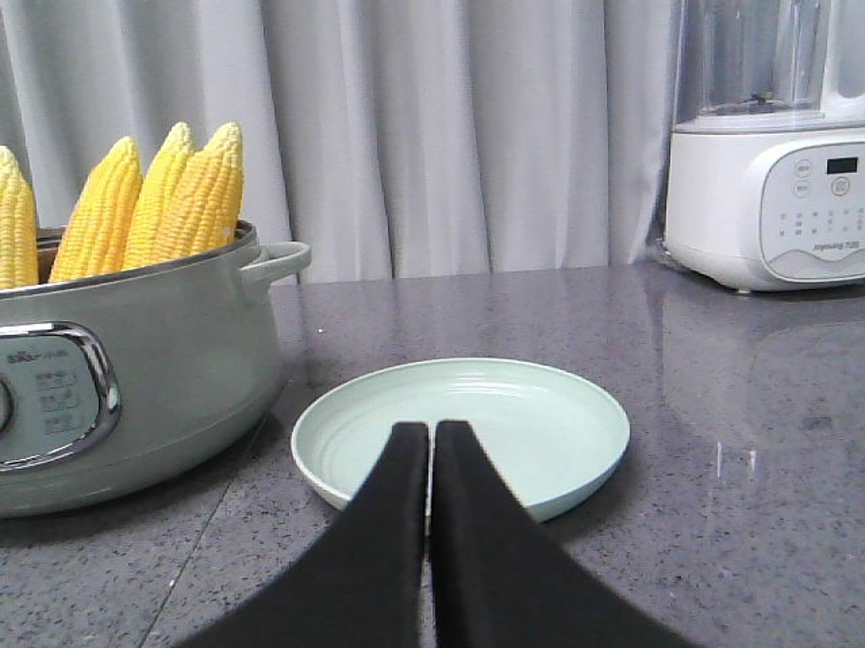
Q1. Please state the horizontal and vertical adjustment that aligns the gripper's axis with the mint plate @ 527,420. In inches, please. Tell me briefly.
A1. It's 2.5 inches right and 6.0 inches down.

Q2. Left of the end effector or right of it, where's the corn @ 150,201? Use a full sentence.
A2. The lateral correction needed for the corn @ 150,201 is to the left.

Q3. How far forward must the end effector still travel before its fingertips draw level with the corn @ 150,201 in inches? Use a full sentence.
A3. For the fingertips to be even with the corn @ 150,201, the arm must advance 15.0 inches.

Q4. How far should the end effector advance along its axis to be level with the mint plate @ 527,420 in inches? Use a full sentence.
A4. The forward distance from the fingertips along the tool axis to the mint plate @ 527,420 is 10.8 inches.

